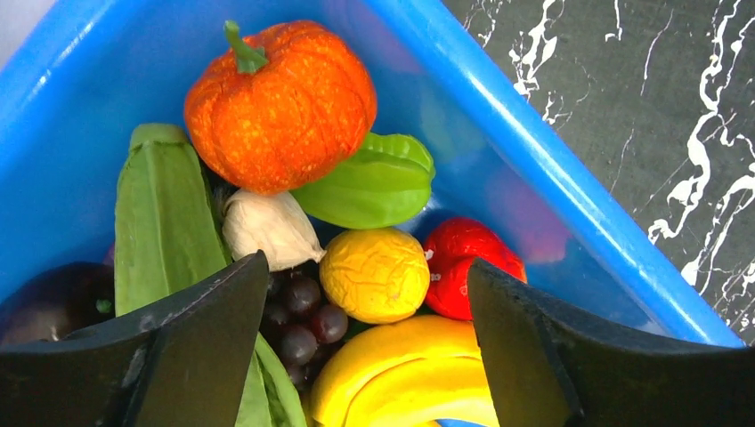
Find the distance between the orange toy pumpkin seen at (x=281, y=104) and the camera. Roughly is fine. 14 cm
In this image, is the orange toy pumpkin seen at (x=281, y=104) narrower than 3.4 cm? No
